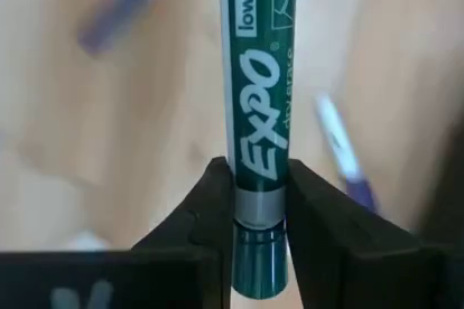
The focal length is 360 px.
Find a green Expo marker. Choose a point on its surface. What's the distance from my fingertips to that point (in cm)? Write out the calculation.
Where the fingertips would meet: at (257, 170), depth ≈ 10.9 cm
Green Expo marker: at (259, 39), depth ≈ 7.7 cm
Forward = object depth - fingertip depth = 7.7 - 10.9 = -3.2 cm
Right of the fingertips ≈ -0.3 cm
Down from the fingertips ≈ -3.3 cm
Straight-line distance = √(forward² + right² + down²) = √((-3.2)² + (-0.3)² + (-3.3)²) = 4.6 cm
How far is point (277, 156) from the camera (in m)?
0.088
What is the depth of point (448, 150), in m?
0.226
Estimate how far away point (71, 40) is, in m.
0.204
